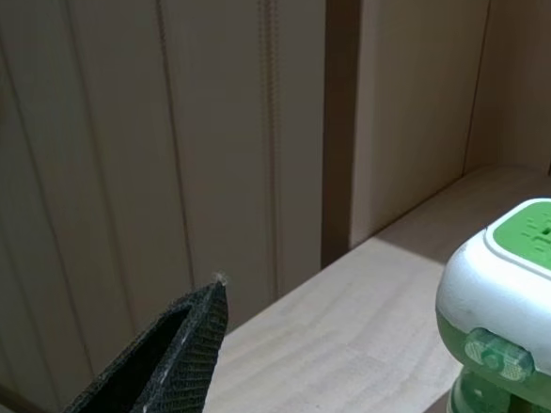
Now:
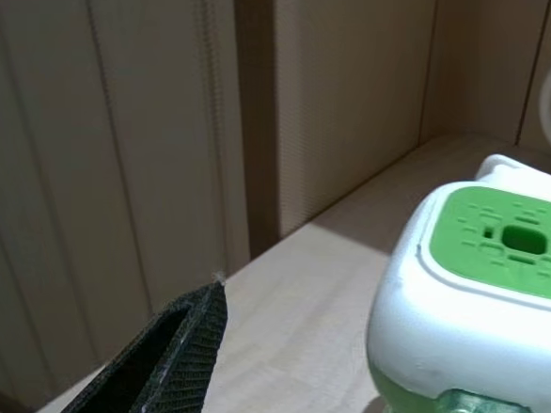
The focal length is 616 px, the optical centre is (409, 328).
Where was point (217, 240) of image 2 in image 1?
[268, 264]
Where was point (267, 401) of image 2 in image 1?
[350, 373]
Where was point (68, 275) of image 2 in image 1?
[123, 298]
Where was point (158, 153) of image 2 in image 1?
[218, 185]
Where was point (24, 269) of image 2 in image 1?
[83, 293]
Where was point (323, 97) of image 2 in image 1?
[390, 131]
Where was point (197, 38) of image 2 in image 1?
[261, 83]
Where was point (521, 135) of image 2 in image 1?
out of view
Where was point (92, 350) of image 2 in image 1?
hidden
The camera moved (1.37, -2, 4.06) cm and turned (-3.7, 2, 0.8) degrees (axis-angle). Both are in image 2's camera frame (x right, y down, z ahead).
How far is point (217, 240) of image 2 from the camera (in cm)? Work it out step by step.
Match in image 1: (268, 264)
Lens distortion: small
Without the rotation = (268, 264) rotated by (3.7, -2, -0.8) degrees = (243, 225)
Disparity in x = 243 - 217 = 26 px
Pixels from centre = 243 - 409 = -166 px
Depth = (focal length · move right - pixels from centre · move ahead) / disparity = (616 · 1.37 - (-166) · 4.06) / 26 = (843.92 - (-673.96)) / 26 = 1517.88 / 26 = 58.4 cm
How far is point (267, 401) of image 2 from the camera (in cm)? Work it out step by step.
Match in image 1: (350, 373)
Lens distortion: small
Without the rotation = (350, 373) rotated by (3.7, -2, -0.8) degrees = (329, 334)
Disparity in y = 334 - 401 = -67 px
Pixels from centre = 334 - 328 = 6 px
Depth = (focal length · move down - pixels from centre · move ahead) / disparity = (616 · (-2) - 6 · 4.06) / (-67) = (-1232 - 24.36) / (-67) = -1256.36 / (-67) = 18.8 cm
